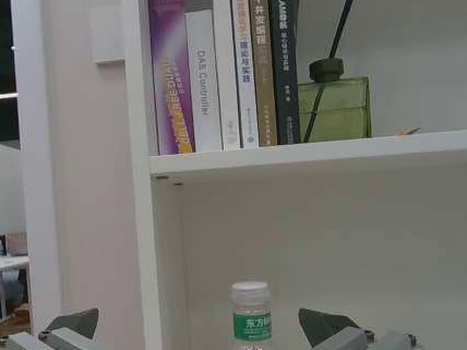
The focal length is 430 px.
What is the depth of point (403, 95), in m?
0.630
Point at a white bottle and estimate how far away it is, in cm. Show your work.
Location: (252, 322)
Opposite edges: (232, 317), (270, 317)
Size in the image = 270 − 232 = 38 px
Actual size ≈ 3.9 cm
Depth = focal length × actual size / size in the image = 430 × 3.9 / 38 = 44.1 cm
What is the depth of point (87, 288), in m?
0.711
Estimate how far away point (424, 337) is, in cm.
63.3
